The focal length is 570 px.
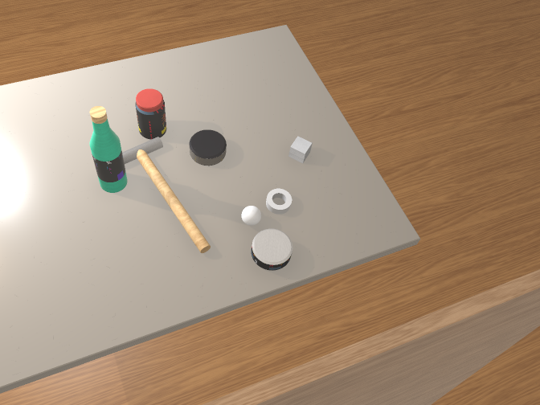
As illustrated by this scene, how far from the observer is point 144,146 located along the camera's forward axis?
1296 millimetres

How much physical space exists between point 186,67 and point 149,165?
1.135ft

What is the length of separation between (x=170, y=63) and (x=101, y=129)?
17.65 inches

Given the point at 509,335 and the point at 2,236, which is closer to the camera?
the point at 509,335

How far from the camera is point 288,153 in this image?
4.459ft

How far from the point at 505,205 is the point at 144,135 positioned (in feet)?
5.156

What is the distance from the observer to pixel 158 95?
1.270 meters

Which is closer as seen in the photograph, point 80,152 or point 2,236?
point 2,236

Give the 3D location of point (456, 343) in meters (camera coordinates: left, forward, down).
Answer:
(-0.254, 0.782, 0.192)

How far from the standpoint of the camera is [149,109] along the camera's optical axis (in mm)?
1252

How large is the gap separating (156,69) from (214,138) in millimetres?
295

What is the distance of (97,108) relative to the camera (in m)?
1.079

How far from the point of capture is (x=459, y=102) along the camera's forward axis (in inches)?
101.52

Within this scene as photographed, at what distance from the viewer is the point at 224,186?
4.236 feet

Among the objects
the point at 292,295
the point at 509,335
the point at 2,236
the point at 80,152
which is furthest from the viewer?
the point at 292,295

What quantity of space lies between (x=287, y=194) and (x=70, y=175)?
1.588ft

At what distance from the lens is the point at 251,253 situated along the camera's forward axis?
118.9cm

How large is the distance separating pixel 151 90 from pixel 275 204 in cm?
37.7

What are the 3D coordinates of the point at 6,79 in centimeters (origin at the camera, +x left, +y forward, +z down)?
(110.5, 238.5, -51.4)

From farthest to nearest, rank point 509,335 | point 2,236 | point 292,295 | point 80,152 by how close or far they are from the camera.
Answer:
point 292,295 > point 80,152 > point 2,236 > point 509,335

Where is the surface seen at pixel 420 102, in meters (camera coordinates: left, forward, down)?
(-0.671, 2.555, -0.446)

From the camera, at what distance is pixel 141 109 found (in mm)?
1259
